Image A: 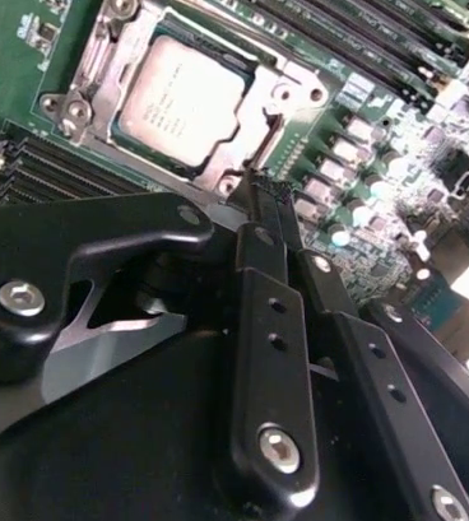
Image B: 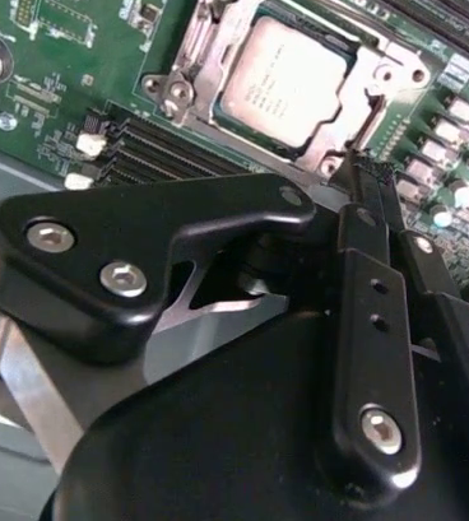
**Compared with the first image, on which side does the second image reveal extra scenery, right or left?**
left

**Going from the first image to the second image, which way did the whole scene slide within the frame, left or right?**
right

